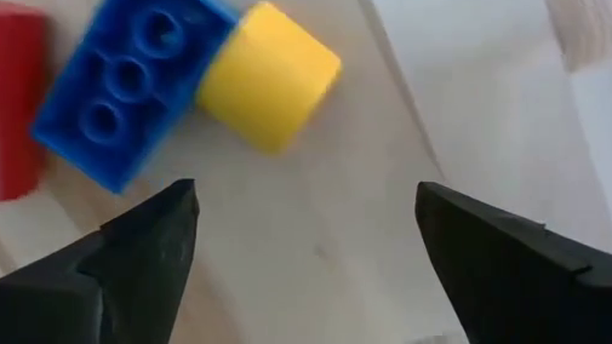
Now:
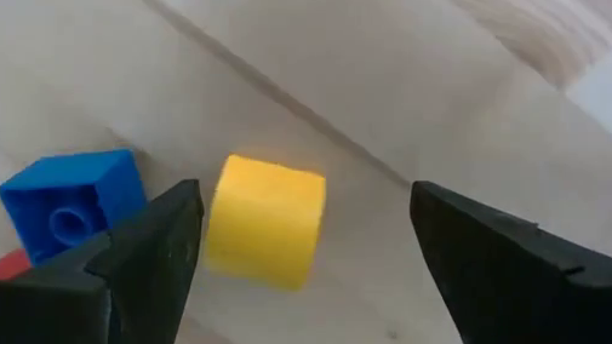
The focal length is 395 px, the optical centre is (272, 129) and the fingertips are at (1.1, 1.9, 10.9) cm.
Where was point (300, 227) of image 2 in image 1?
[301, 94]
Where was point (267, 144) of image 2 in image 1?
[305, 8]
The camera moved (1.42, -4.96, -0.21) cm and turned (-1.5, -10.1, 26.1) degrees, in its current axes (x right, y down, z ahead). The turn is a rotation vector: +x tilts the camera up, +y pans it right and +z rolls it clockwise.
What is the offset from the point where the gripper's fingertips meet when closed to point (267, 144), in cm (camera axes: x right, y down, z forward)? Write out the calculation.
Same point in image 1: (305, 8)
Lens distortion: small
With the camera's turn undone = (305, 8) rotated by (1.5, 10.1, -26.1) degrees = (314, -23)
Disparity in y = -23 - 144 = -167 px
Pixels from centre = -23 - 129 = -152 px
Depth = (focal length · move down - pixels from centre · move ahead) / disparity = (395 · (-4.96) - (-152) · (-0.21)) / (-167) = (-1959.2 - 31.92) / (-167) = -1991.12 / (-167) = 11.9 cm
Right of the camera = (x - centre x) · depth / focal length = (267 - 272) · 11.9 / 395 = -0.2 cm
Down from the camera = (y - centre y) · depth / focal length = (144 - 129) · 11.9 / 395 = 0.5 cm
Offset = (right, down, depth) - fingertips = (-0.2, 0.5, 11.9) - (1.1, 1.9, 10.9) = (-1.3, -1.4, 1.0) cm
Would closing now pinch that exact spot? maybe
